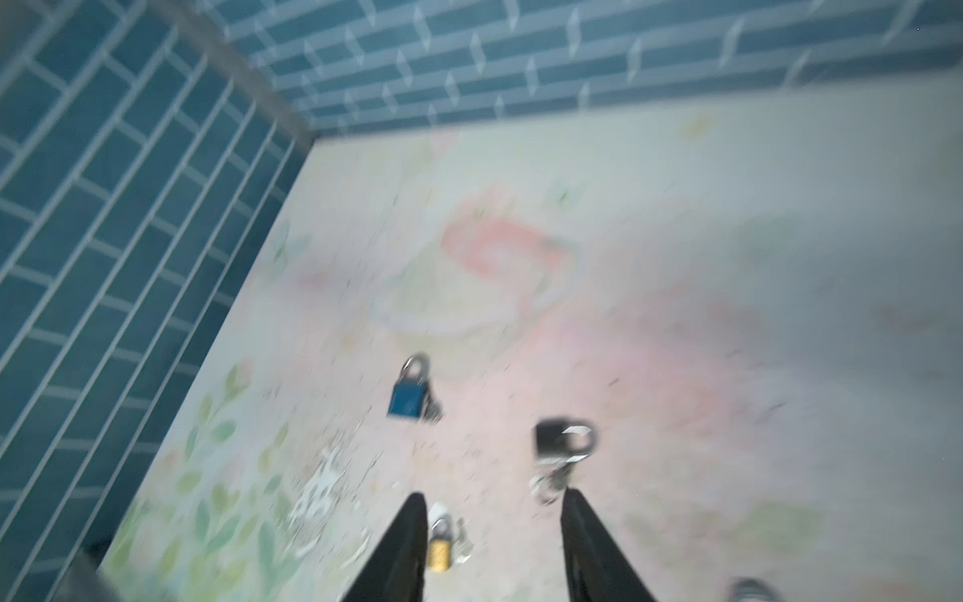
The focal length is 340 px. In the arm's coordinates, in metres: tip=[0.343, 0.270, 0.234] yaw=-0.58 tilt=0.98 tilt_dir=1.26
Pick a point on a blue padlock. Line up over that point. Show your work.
Blue padlock: at (407, 400)
Going straight down, the gripper lands at: (589, 499)
Gap right in the picture ≈ -0.173 m
Gap up in the picture ≈ 0.089 m
Picture right, in the arm's axes = (cos(yaw), sin(yaw)) = (cos(-0.58), sin(-0.58)) = (0.836, -0.548)
Picture up, in the arm's axes = (-sin(yaw), cos(yaw)) = (0.548, 0.836)
Move = gap right · picture right + gap up · picture up = -0.173 · (0.836, -0.548) + 0.089 · (0.548, 0.836) = (-0.096, 0.169) m
Target = tip + move = (0.343, 0.270) + (-0.096, 0.169) = (0.247, 0.439) m
Distance to move = √((-0.096)² + 0.169²) = 0.194 m
Already lined up (within 0.02 m)? 0.194 ≥ 0.02, so no
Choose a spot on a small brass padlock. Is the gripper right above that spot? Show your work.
Small brass padlock: at (440, 553)
Going straight down, the gripper lands at: (589, 499)
Gap right in the picture ≈ -0.135 m
Gap up in the picture ≈ -0.039 m
Picture right, in the arm's axes = (cos(yaw), sin(yaw)) = (cos(-0.58), sin(-0.58)) = (0.836, -0.548)
Picture up, in the arm's axes = (-sin(yaw), cos(yaw)) = (0.548, 0.836)
Move = gap right · picture right + gap up · picture up = -0.135 · (0.836, -0.548) + (-0.039) · (0.548, 0.836) = (-0.134, 0.041) m
Target = tip + move = (0.343, 0.270) + (-0.134, 0.041) = (0.209, 0.311) m
Distance to move = √((-0.134)² + 0.041²) = 0.140 m
Lined up (within 0.02 m)? 0.140 ≥ 0.02, so no
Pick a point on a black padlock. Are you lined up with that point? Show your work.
Black padlock: at (560, 440)
Going straight down, the gripper lands at: (589, 499)
Gap right in the picture ≈ -0.016 m
Gap up in the picture ≈ 0.042 m
Picture right, in the arm's axes = (cos(yaw), sin(yaw)) = (cos(-0.58), sin(-0.58)) = (0.836, -0.548)
Picture up, in the arm's axes = (-sin(yaw), cos(yaw)) = (0.548, 0.836)
Move = gap right · picture right + gap up · picture up = -0.016 · (0.836, -0.548) + 0.042 · (0.548, 0.836) = (0.010, 0.044) m
Target = tip + move = (0.343, 0.270) + (0.010, 0.044) = (0.353, 0.314) m
Distance to move = √(0.010² + 0.044²) = 0.045 m
Lined up (within 0.02 m)? 0.045 ≥ 0.02, so no
